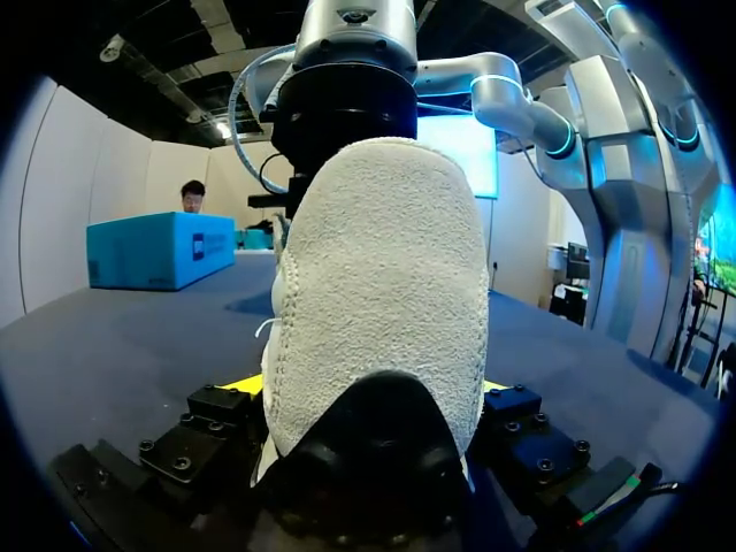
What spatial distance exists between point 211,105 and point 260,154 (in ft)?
10.463

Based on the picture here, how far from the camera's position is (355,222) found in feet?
0.201

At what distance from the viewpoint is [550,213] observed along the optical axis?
2.209 metres

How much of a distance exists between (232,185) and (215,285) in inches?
96.66

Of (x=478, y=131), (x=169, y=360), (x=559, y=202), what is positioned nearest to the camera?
(x=169, y=360)

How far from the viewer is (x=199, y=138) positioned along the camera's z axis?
3.678m

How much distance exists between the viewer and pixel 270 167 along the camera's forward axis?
7.325 feet

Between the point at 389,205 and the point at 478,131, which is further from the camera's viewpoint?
the point at 478,131

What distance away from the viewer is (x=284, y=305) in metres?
0.061

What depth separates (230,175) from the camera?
2.238 metres

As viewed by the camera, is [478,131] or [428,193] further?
[478,131]

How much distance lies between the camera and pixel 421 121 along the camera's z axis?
61.25 inches

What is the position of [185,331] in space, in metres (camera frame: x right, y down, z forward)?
(-0.191, 0.053, 0.203)

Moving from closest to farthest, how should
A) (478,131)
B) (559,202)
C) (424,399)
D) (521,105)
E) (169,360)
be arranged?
1. (424,399)
2. (169,360)
3. (521,105)
4. (478,131)
5. (559,202)

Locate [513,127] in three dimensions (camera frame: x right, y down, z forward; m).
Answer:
(0.321, -0.337, 0.376)

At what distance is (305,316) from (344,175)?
1.56 inches

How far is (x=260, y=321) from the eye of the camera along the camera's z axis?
0.852 feet

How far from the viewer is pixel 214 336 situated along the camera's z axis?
8.10 inches

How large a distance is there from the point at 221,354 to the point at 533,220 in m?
2.979

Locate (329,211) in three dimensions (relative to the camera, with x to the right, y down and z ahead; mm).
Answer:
(-10, -19, 62)

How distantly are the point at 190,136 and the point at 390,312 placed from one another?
618.1cm

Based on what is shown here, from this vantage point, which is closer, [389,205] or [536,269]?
[389,205]

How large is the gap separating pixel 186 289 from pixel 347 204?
17.33 inches
